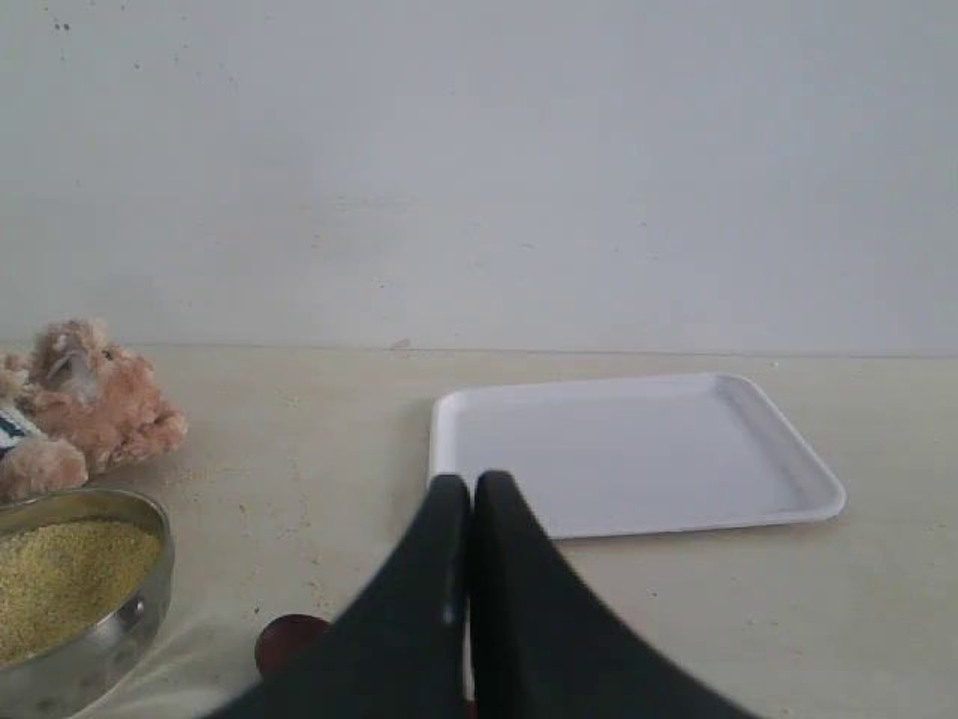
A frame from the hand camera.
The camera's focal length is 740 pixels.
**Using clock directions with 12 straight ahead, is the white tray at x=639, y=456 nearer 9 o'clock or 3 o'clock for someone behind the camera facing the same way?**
3 o'clock

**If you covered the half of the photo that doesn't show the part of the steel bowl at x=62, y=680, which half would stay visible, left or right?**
Left

